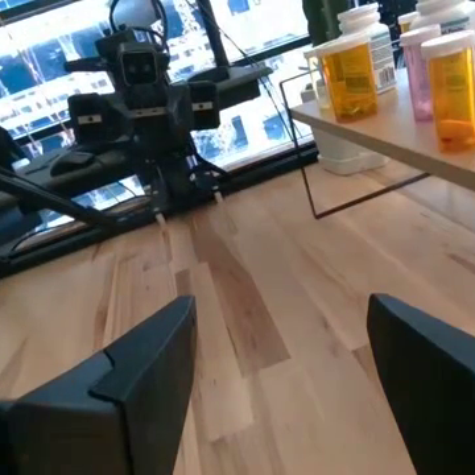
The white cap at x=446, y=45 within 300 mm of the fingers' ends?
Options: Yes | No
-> Yes
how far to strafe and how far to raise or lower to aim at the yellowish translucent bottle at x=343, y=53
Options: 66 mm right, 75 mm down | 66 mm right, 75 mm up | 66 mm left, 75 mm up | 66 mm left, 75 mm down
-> 66 mm right, 75 mm up
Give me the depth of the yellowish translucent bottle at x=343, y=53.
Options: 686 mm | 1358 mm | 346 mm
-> 346 mm
